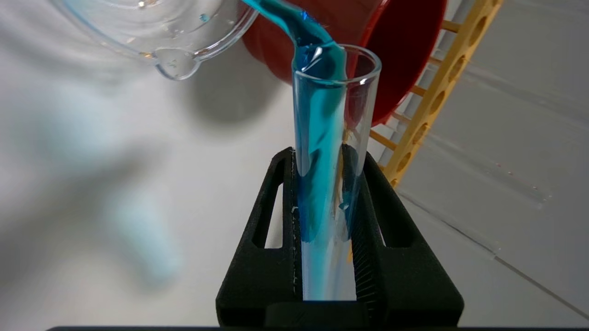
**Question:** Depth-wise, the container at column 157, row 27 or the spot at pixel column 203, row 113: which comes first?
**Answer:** The container at column 157, row 27.

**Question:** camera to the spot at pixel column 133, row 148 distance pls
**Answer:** Approx. 16.9 centimetres.

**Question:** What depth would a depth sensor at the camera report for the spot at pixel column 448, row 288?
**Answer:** Approx. 7.7 centimetres.

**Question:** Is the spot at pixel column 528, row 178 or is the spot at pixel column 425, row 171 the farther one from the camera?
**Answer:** The spot at pixel column 425, row 171.

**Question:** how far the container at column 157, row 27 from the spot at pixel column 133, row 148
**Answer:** Approx. 6.7 centimetres.

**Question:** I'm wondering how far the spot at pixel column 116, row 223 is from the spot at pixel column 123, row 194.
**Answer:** Approx. 2.2 centimetres.

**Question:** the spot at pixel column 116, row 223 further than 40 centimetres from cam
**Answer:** No.

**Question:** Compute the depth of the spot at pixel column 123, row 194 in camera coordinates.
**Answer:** Approx. 18.0 centimetres.

